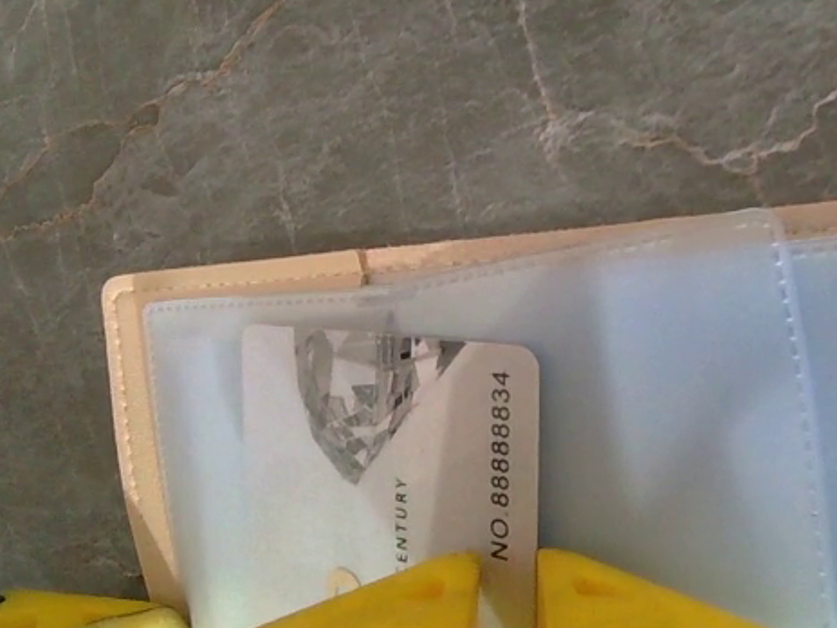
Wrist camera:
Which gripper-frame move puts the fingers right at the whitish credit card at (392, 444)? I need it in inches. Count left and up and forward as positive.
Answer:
[0.7, 0.5, 0.5]
